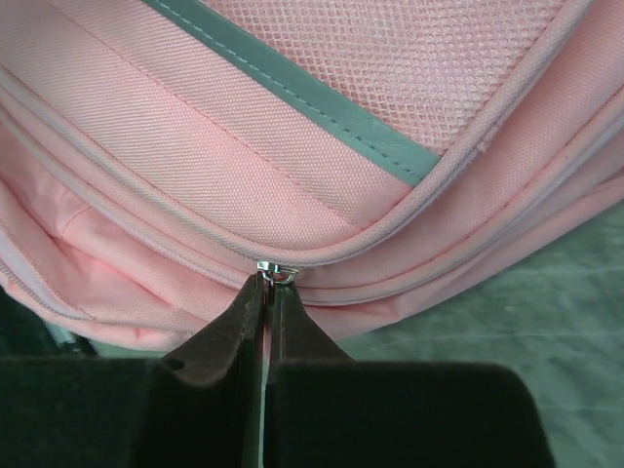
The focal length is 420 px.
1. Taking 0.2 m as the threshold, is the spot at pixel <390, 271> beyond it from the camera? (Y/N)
N
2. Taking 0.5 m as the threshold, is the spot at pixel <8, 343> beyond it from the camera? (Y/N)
N
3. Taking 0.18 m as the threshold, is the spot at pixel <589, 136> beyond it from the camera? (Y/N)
N
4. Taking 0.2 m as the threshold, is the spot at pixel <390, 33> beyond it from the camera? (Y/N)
N
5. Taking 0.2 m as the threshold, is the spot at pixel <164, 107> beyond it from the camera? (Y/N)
N
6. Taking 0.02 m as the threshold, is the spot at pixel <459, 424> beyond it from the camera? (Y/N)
Y
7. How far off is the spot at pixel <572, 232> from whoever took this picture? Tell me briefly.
Depth: 0.183 m.
